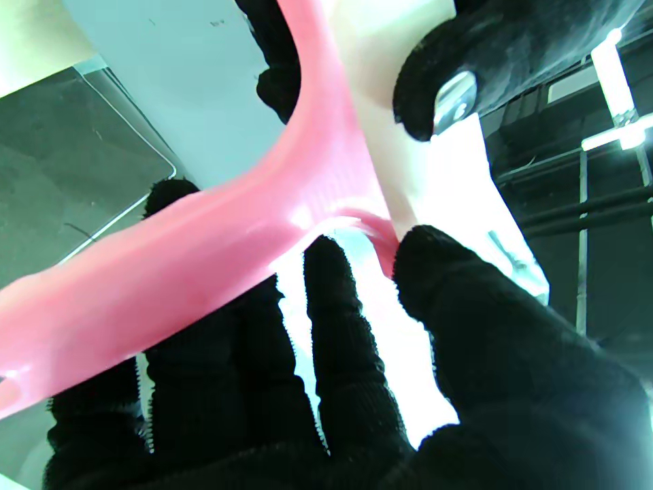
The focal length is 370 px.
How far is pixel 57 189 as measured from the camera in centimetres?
40.3

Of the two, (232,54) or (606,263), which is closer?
(232,54)

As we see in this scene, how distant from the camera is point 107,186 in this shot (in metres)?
0.437

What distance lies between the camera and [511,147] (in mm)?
3898

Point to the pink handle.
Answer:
(148, 285)

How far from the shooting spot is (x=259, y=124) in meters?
0.288

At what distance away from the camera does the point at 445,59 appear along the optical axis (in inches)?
3.55

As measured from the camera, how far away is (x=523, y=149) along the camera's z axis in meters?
3.805

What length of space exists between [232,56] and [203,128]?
0.058m

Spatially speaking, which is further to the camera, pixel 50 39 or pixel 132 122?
pixel 132 122

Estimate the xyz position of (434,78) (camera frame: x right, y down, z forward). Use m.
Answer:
(0.025, -0.039, 0.090)

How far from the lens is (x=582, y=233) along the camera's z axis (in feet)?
9.717

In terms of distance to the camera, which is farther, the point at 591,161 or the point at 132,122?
the point at 591,161

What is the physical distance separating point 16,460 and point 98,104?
407mm

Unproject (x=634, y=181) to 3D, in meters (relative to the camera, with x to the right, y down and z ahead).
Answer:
(2.406, -0.497, 3.056)

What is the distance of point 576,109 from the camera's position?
367.7 cm

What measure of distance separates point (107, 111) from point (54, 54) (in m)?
0.137

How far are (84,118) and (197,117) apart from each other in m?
0.264
